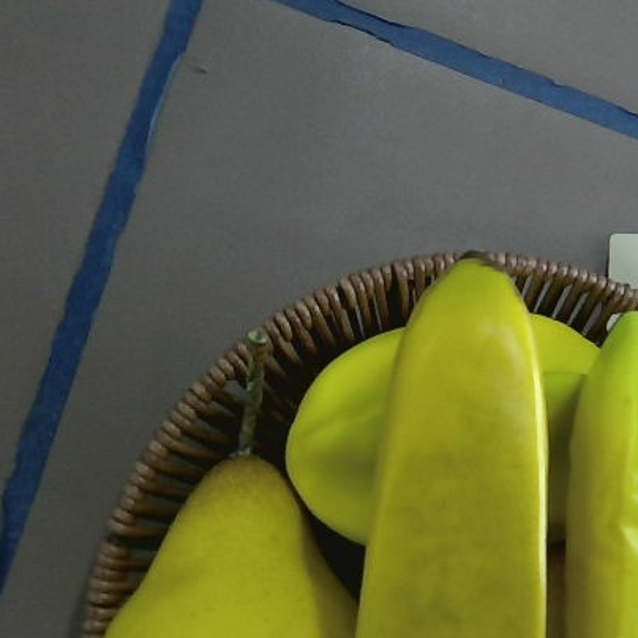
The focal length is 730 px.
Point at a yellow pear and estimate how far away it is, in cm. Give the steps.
Pixel: (212, 615)
Edge pixels: (131, 598), (349, 598)
Span in the image = 349 − 131 = 218 px
True span ≈ 5.4 cm
Distance from the camera = focal length × true span ÷ span in the image = 730 × 5.4 ÷ 218 = 18.1 cm
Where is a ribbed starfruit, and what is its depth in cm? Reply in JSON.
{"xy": [340, 433], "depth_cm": 18.8}
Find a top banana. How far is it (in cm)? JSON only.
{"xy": [455, 506], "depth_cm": 14.1}
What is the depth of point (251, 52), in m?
0.253
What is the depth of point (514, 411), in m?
0.145
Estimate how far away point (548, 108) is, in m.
0.274
